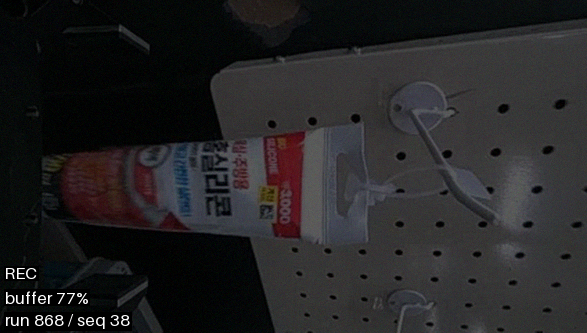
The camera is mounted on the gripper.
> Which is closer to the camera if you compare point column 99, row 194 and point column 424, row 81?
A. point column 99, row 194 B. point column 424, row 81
A
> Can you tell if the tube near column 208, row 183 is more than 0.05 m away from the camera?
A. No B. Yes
B
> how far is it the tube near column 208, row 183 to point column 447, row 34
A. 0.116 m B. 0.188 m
B
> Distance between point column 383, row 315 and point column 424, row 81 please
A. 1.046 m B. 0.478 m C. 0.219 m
C
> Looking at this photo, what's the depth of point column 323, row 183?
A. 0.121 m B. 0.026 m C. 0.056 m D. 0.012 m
A
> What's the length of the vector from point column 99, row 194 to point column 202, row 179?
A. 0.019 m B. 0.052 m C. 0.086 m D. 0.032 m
B
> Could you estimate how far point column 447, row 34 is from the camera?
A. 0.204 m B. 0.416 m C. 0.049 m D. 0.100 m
A
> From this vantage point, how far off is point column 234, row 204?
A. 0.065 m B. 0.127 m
B
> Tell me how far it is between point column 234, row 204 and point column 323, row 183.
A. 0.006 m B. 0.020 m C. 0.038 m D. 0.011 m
C
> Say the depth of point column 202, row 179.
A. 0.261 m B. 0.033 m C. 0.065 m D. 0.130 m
D
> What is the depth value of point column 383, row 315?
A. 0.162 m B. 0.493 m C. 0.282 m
C
